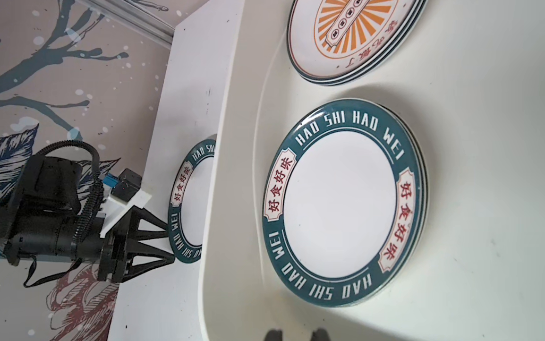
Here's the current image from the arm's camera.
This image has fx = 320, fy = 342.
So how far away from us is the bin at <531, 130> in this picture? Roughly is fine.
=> 21 centimeters.
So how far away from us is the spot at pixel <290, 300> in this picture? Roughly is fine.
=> 34 centimeters.
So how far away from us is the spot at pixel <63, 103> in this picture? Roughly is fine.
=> 71 centimeters.
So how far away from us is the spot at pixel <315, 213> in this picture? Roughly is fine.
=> 32 centimeters.
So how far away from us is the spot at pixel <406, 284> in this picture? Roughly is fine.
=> 25 centimeters.
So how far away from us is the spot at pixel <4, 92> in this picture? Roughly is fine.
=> 65 centimeters.
